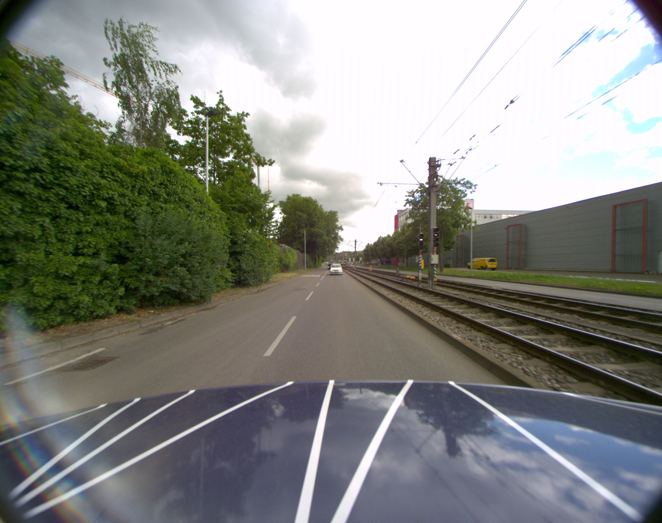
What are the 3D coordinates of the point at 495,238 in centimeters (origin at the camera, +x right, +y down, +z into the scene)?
(3107, -481, 4437)

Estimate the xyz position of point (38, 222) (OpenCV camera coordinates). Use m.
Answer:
(-5.61, -0.80, 4.44)

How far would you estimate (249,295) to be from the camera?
12343 millimetres

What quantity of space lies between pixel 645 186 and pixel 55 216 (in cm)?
4281

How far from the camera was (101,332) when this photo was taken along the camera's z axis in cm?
531

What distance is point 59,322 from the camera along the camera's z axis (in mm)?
4823

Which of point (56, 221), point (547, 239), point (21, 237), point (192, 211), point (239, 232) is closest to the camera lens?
point (21, 237)

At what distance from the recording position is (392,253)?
79929mm

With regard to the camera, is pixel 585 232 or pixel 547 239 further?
pixel 547 239

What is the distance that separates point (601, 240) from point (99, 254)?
43673 mm

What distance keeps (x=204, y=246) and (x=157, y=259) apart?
2389 millimetres

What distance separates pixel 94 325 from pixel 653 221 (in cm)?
4211

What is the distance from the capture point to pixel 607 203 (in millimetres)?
26989

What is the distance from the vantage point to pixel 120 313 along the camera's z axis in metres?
6.17

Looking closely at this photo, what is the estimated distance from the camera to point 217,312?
27.7ft

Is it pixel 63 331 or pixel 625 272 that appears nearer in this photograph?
pixel 63 331

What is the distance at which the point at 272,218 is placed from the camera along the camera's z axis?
51.8 ft

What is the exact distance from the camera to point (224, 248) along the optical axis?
1120 cm

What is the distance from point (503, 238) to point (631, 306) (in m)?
39.2

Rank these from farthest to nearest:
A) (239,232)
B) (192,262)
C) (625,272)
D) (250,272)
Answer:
(625,272)
(250,272)
(239,232)
(192,262)

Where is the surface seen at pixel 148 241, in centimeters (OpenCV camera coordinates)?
(-487, -59, 614)

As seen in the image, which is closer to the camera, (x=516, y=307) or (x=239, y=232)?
(x=516, y=307)

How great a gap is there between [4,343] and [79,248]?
6.63 feet
